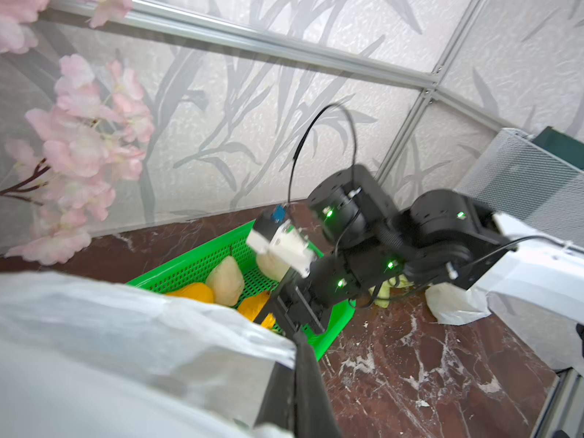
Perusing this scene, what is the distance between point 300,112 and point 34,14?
499mm

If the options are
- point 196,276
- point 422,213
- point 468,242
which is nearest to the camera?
point 468,242

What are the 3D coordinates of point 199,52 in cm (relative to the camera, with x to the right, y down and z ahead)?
(-16.2, -27.4, 43.4)

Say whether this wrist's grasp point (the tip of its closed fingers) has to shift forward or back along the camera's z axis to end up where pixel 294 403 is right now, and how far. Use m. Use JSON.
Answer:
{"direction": "back", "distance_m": 0.027}

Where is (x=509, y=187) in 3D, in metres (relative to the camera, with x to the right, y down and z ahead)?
(0.543, -0.073, 0.600)

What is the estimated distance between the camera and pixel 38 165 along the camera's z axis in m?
0.230

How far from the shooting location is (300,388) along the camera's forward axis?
0.233ft

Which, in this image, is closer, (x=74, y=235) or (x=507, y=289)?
(x=507, y=289)

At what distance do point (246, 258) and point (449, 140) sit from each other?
727mm

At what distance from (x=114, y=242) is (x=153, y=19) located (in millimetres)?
397

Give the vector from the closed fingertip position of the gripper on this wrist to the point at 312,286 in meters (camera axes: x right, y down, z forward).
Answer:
(0.023, 0.027, 0.206)

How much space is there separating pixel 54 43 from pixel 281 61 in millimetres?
360

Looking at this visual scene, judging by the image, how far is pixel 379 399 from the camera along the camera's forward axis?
44.8 cm

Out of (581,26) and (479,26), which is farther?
(479,26)

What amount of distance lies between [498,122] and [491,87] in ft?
0.331

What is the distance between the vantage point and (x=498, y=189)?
24.25 inches

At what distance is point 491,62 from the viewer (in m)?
0.662

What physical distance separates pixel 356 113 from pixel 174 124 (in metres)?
0.496

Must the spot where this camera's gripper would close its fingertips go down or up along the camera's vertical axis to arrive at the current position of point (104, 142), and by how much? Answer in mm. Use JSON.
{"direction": "up", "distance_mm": 107}

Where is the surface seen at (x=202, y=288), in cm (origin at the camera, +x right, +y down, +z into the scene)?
(-15.2, 11.1, 42.3)

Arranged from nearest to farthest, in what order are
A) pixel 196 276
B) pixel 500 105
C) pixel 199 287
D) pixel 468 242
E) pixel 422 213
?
pixel 468 242 → pixel 422 213 → pixel 199 287 → pixel 196 276 → pixel 500 105

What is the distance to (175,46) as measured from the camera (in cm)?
41.1

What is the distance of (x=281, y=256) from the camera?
0.312m

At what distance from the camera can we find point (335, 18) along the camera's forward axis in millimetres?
513

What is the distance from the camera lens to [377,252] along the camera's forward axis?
0.263 m

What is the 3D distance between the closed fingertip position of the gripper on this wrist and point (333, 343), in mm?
453
